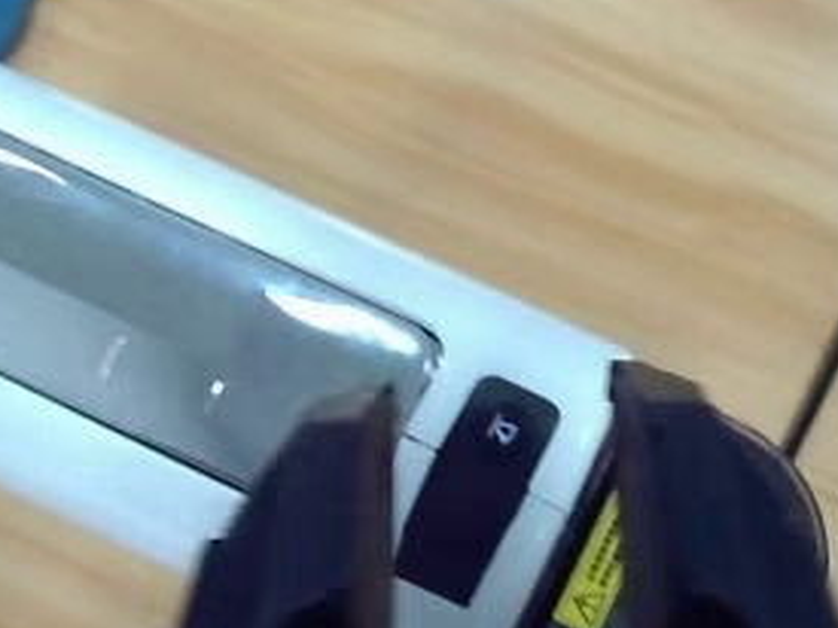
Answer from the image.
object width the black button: 2.0 centimetres
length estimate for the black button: 4.8 centimetres
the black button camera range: 19.3 centimetres
